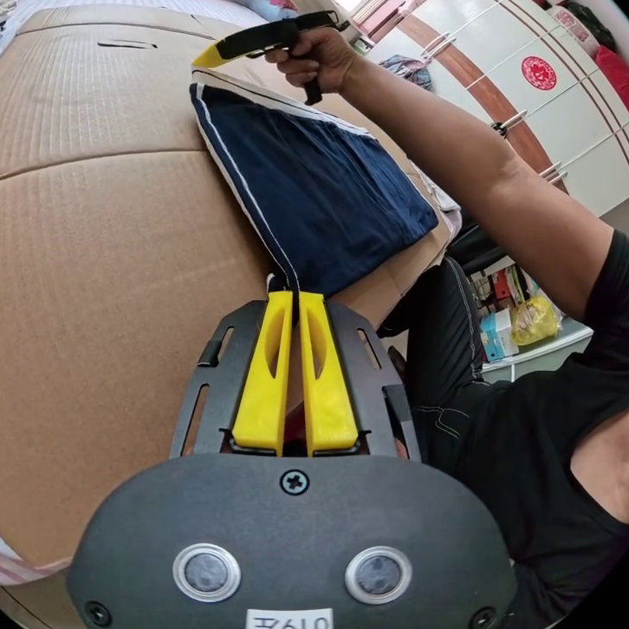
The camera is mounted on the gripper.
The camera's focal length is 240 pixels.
Question: Measure pixel column 349, row 219 to pixel column 385, row 304, straight line.
[A] 64.7 cm
[B] 31.5 cm
[C] 15.3 cm
Answer: C

Question: how far away is pixel column 296, row 113 from the camera in this shot
[A] 85.8 cm
[B] 39.8 cm
Answer: B

Question: Estimate depth: pixel column 183, row 278.
[A] 18.8 cm
[B] 39.2 cm
[C] 9.0 cm
Answer: A

Question: If I'm looking through this camera, how far away is pixel column 179, row 354?
[A] 16.9 cm
[B] 11.2 cm
Answer: A

